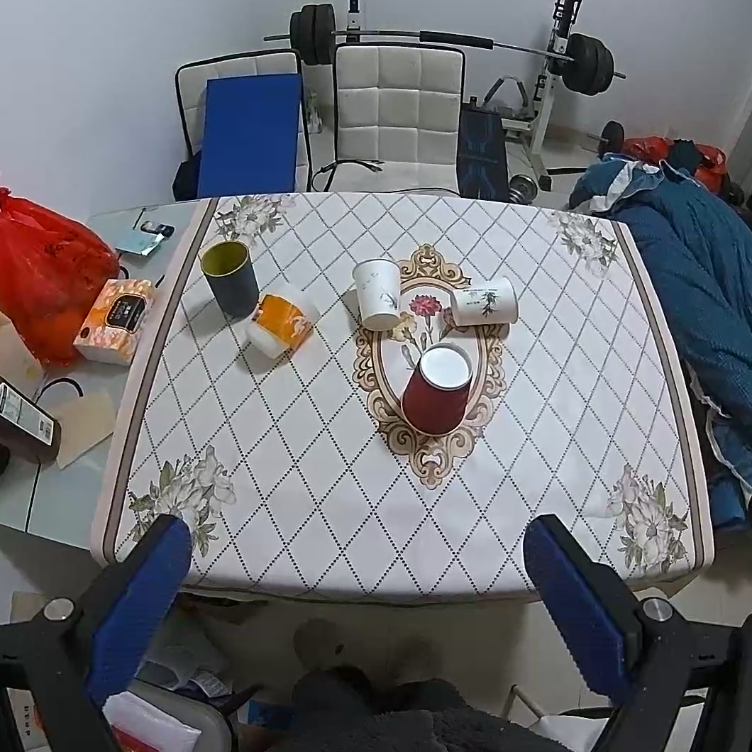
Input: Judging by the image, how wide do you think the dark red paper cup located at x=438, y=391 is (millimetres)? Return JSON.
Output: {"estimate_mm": 76}
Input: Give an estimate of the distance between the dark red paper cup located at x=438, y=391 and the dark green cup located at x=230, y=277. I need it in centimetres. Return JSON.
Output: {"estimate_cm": 32.8}
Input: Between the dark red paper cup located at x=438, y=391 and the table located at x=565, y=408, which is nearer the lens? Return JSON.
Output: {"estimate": "dark red paper cup"}
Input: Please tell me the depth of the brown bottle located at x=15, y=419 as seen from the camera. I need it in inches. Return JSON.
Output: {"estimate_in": 18.3}
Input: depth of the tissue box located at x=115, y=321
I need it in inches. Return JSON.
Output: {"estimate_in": 23.8}
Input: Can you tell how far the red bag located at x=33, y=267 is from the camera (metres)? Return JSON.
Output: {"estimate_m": 0.541}
